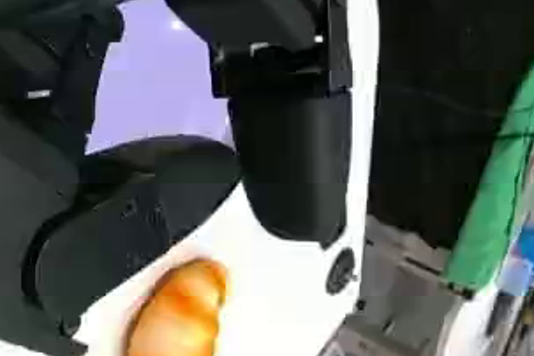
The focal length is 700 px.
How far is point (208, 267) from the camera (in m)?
0.50
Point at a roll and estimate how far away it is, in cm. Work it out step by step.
Position in the image: (173, 325)
Edge pixels: (130, 320), (217, 335)
Apparent size = sqrt((217 - 130)^2 + (335 - 320)^2) = 88 px
Actual size: about 5.9 cm
Depth = focal length * actual size / apparent size = 700 * 5.9 / 88 = 46.9 cm
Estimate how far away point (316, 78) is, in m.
0.14
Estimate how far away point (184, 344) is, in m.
0.46
